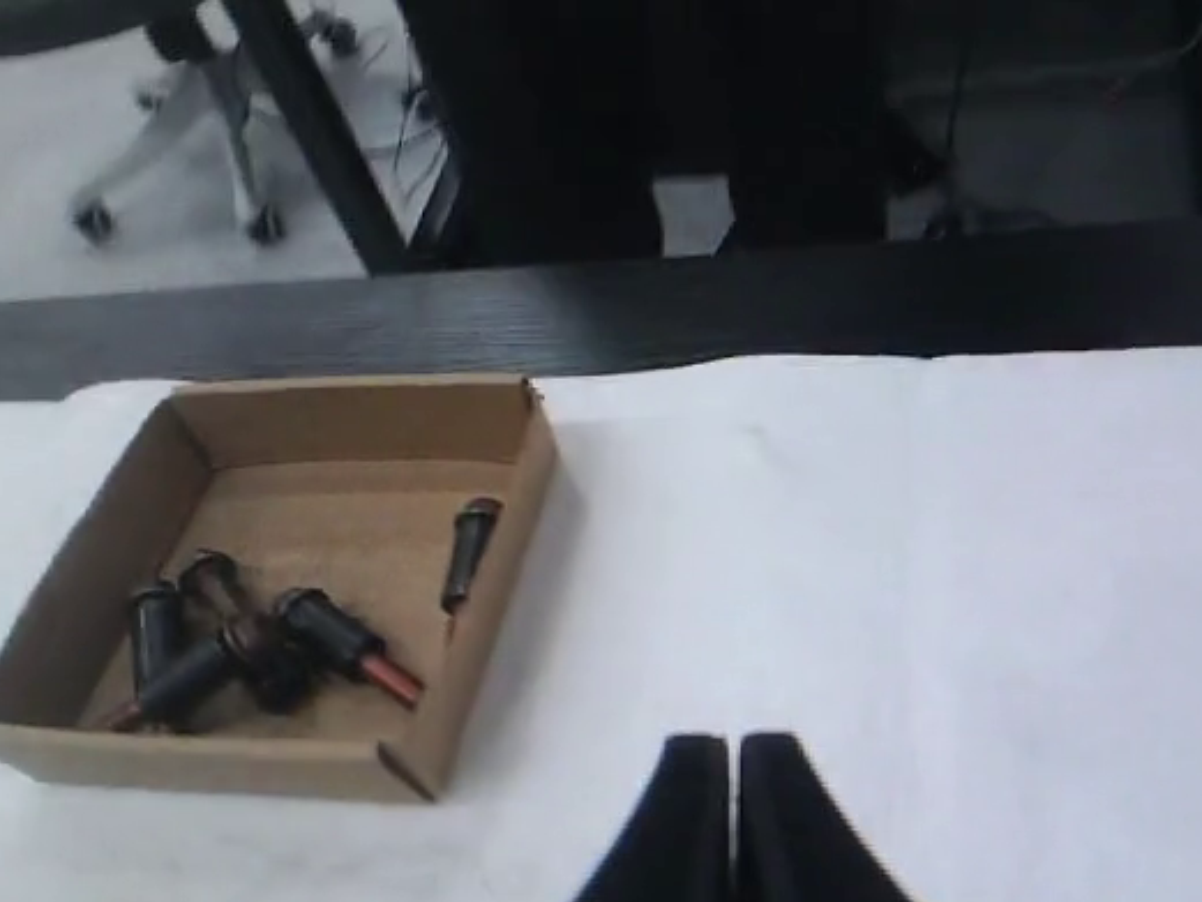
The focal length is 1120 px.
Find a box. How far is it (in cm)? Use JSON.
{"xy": [248, 762], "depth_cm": 34.5}
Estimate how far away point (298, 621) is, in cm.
38.4
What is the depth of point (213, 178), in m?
1.90
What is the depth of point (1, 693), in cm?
37.7
